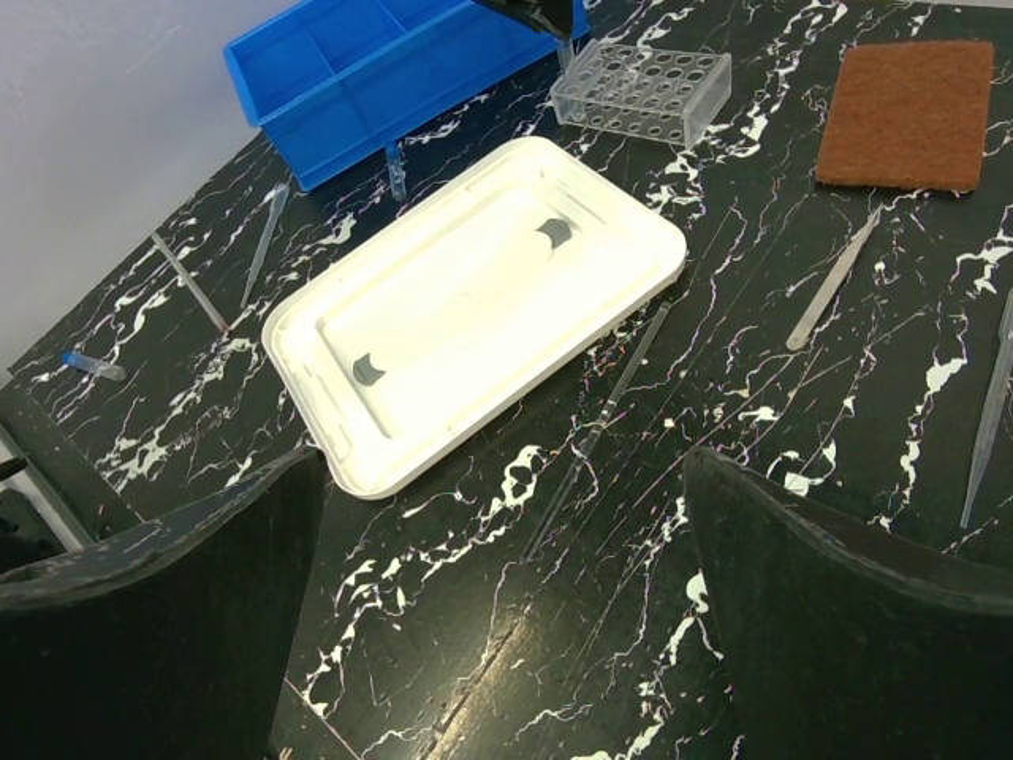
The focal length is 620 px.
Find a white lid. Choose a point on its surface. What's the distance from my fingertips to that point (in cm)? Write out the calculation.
Where the fingertips would meet: pixel (505, 467), depth ~ 14.9 cm
White lid: pixel (466, 301), depth ~ 48.0 cm
Forward = object depth - fingertip depth = 48.0 - 14.9 = 33.1 cm
Right of the fingertips ~ -3.4 cm
Down from the fingertips ~ -8.5 cm
Distance = sqrt(forward**2 + right**2 + down**2) = sqrt(33.1**2 + (-3.4)**2 + (-8.5)**2) = 34.3 cm
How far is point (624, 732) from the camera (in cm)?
30.5
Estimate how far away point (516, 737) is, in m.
0.318
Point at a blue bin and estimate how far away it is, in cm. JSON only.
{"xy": [336, 78], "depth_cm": 55.3}
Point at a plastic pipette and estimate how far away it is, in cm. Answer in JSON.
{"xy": [972, 486], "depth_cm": 31.7}
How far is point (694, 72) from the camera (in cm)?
50.2
